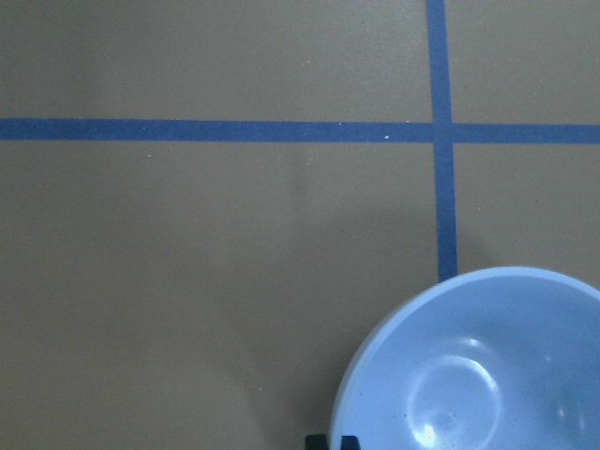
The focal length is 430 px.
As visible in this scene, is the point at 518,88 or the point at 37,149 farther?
the point at 518,88

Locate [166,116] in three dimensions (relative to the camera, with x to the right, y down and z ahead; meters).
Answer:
(-0.062, -0.051, 0.201)

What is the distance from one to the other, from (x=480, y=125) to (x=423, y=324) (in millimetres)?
103

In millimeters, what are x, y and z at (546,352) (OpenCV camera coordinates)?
(108, 55, 191)

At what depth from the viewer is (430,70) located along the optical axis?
215mm

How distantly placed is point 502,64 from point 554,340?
0.14 meters

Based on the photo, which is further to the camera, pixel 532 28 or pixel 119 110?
pixel 532 28

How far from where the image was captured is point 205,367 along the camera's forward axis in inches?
7.84

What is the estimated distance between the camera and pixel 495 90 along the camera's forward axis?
21.8cm

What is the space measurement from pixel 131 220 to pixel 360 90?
0.406 ft

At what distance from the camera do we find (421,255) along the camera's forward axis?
0.689 feet

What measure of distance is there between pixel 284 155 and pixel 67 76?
0.10 m

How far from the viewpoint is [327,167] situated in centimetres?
20.7

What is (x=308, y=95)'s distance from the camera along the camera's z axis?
20.7cm

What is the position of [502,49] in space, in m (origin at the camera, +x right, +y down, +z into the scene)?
(0.102, -0.090, 0.219)

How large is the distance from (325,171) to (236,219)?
0.157 ft

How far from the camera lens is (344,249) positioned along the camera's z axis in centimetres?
20.6

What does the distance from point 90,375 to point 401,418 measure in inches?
5.53

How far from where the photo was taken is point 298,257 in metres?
0.20

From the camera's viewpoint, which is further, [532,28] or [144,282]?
[532,28]

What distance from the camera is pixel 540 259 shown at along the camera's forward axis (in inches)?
8.52
